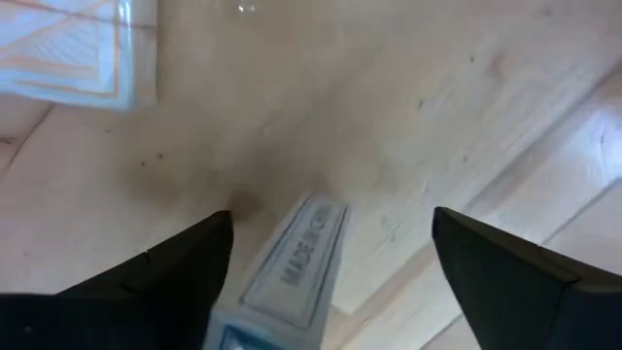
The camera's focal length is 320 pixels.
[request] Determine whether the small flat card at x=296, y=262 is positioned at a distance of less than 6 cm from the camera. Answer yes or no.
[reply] No.
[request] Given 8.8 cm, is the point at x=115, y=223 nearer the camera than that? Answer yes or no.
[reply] No.
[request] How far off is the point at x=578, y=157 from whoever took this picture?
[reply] About 13.3 cm.
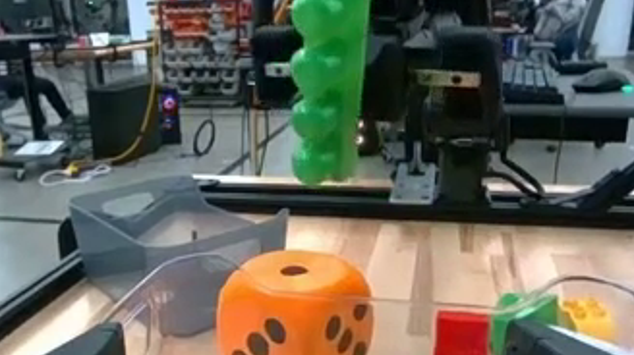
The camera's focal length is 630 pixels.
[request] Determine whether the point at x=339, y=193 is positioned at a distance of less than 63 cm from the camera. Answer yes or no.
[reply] No.
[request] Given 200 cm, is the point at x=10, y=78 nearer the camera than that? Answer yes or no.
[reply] No.
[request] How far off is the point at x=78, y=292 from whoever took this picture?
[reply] About 56.4 cm.
